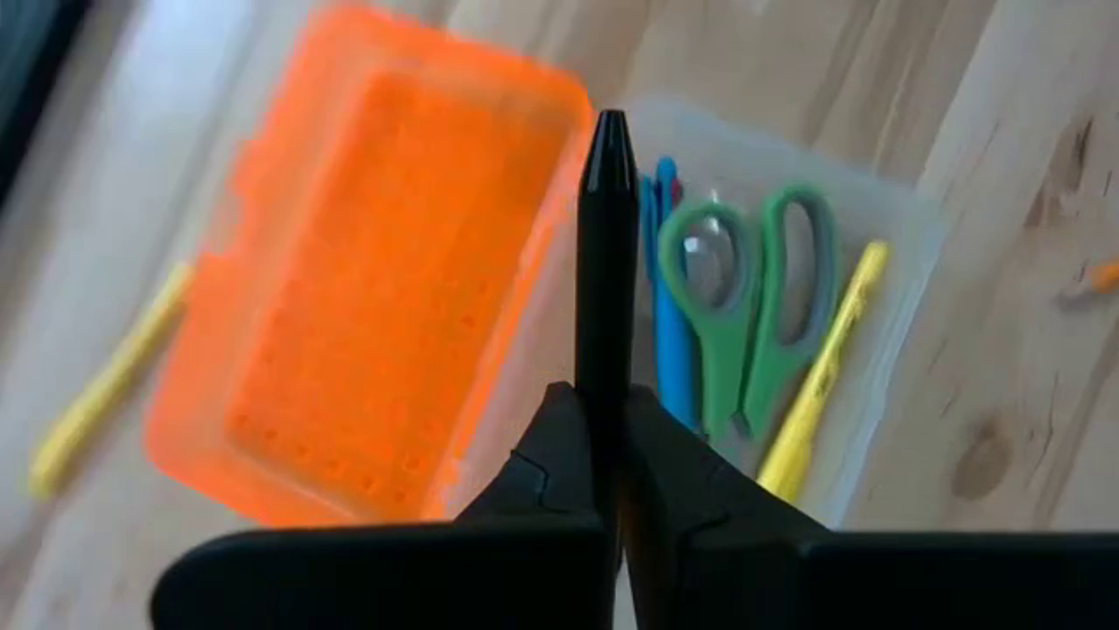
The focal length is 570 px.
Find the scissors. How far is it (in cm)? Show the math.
Pixel: (756, 364)
Opposite edges: (742, 218), (778, 412)
Span in pixels = √((778 - 742)² + (412 - 218)²) = 197 px
True span ≈ 8.2 cm
Depth = focal length × true span / span in pixels = 570 × 8.2 / 197 = 23.7 cm
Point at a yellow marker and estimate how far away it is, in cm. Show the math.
Pixel: (76, 426)
Opposite edges: (32, 492), (186, 265)
Span in pixels = √((186 - 32)² + (492 - 265)²) = 274 px
True span ≈ 14.2 cm
Depth = focal length × true span / span in pixels = 570 × 14.2 / 274 = 29.5 cm
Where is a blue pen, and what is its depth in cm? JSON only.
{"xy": [670, 324], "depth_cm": 23.5}
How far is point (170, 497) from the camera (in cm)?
27.8
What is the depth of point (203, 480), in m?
0.274
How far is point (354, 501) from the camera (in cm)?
26.1
